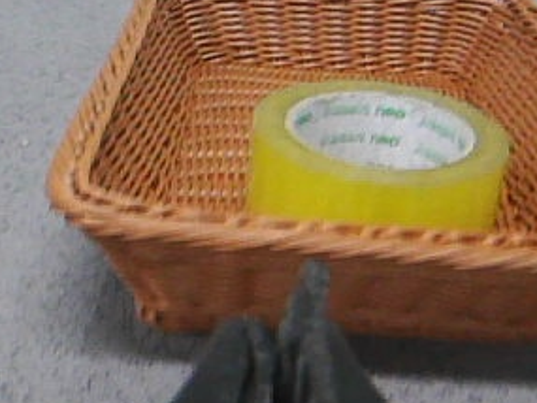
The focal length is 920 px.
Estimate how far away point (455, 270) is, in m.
0.310
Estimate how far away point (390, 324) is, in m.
0.355
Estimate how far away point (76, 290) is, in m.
0.381
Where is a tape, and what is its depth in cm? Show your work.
Position in the image: (362, 166)
Opposite edges: (251, 145), (506, 161)
Apparent size = sqrt((506 - 251)^2 + (161 - 145)^2) = 256 px
Real size ≈ 10.4 cm
Depth = focal length * real size / apparent size = 920 * 10.4 / 256 = 37.4 cm
